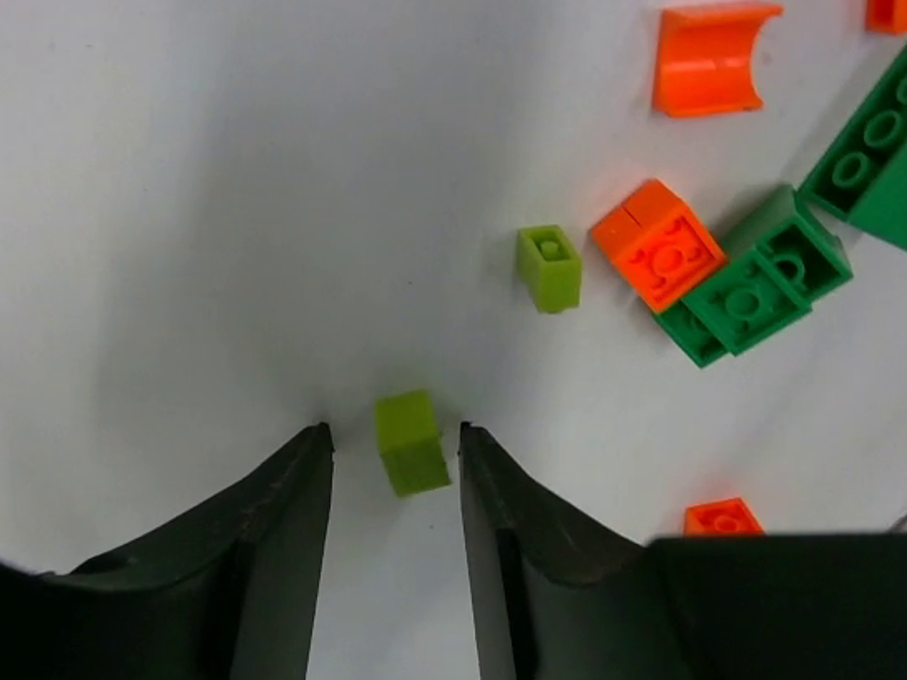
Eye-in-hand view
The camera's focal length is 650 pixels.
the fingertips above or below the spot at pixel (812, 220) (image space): below
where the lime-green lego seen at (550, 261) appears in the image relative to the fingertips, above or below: above
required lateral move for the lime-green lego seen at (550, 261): right
